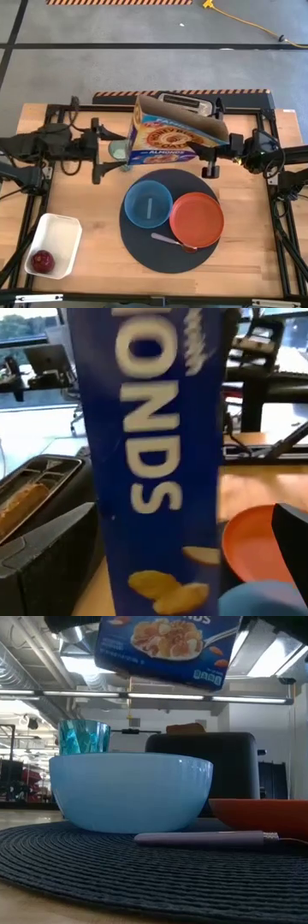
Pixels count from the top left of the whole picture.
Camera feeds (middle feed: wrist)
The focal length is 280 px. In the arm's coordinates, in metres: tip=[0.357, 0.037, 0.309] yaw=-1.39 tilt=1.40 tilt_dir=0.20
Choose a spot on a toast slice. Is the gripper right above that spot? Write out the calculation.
Toast slice: pixel (10, 507)
Spot straight below the gripper: (183, 512)
Gap right in the picture ≈ -0.197 m
Gap up in the picture ≈ 0.170 m
Picture right, in the arm's axes = (cos(yaw), sin(yaw)) = (cos(-1.39), sin(-1.39)) = (0.180, -0.984)
Picture up, in the arm's axes = (-sin(yaw), cos(yaw)) = (0.984, 0.180)
Move = gap right × picture right + gap up × picture up = -0.197 × (0.180, -0.984) + 0.170 × (0.984, 0.180) = (0.132, 0.224) m
Goal = tip + move = (0.357, 0.037) + (0.132, 0.224) = (0.489, 0.261) m
Length of the move = √(0.132² + 0.224²) = 0.260 m
Lined up (within 0.02 m)? 0.260 ≥ 0.02, so no
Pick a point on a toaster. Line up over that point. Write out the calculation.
Toaster: pixel (2, 531)
Spot straight below the gripper: (183, 512)
Gap right in the picture ≈ -0.202 m
Gap up in the picture ≈ 0.147 m, after correcting for the viewing angle (in raw pixels, the point is below the landing spot)
Picture right, in the arm's axes = (cos(yaw), sin(yaw)) = (cos(-1.39), sin(-1.39)) = (0.180, -0.984)
Picture up, in the arm's axes = (-sin(yaw), cos(yaw)) = (0.984, 0.180)
Move = gap right × picture right + gap up × picture up = -0.202 × (0.180, -0.984) + 0.147 × (0.984, 0.180) = (0.108, 0.225) m
Goal = tip + move = (0.357, 0.037) + (0.108, 0.225) = (0.465, 0.262) m
Length of the move = √(0.108² + 0.225²) = 0.250 m
Already lined up (within 0.02 m)? 0.250 ≥ 0.02, so no
